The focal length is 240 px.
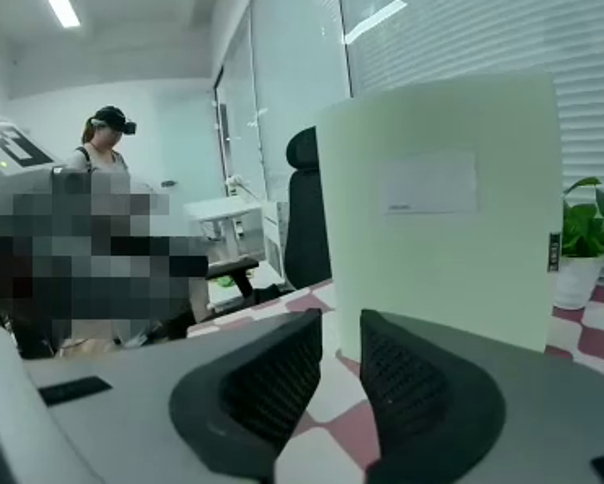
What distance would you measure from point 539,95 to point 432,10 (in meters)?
0.57

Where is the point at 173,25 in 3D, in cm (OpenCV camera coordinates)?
(-202.5, -299.3, 257.7)

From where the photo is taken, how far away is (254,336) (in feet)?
0.30

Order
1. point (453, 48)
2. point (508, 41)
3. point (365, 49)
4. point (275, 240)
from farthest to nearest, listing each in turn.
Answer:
point (275, 240) → point (365, 49) → point (453, 48) → point (508, 41)

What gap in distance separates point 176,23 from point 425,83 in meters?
4.31

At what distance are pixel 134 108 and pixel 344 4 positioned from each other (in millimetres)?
3314

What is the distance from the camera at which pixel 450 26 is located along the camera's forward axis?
38.5 centimetres

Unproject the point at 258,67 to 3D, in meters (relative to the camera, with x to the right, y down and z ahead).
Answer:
(-0.351, -1.211, 1.473)

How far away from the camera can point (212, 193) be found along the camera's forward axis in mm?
3312

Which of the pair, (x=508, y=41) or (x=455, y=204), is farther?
(x=508, y=41)

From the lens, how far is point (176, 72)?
110.09 inches

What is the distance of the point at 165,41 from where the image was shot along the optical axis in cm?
261.3

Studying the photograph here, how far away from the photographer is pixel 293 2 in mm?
897

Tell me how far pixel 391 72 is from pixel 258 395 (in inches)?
31.63

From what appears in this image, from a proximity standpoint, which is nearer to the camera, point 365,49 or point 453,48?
point 453,48

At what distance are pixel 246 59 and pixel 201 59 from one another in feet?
6.37

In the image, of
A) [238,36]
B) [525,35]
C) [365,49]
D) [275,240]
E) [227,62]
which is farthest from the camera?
[227,62]

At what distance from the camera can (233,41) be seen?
1.90 metres

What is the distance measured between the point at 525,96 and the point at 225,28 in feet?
9.87

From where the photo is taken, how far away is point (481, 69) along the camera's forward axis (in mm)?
373

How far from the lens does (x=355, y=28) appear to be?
0.64 meters

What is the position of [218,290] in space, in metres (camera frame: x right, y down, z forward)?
(-0.439, 0.264, 1.320)
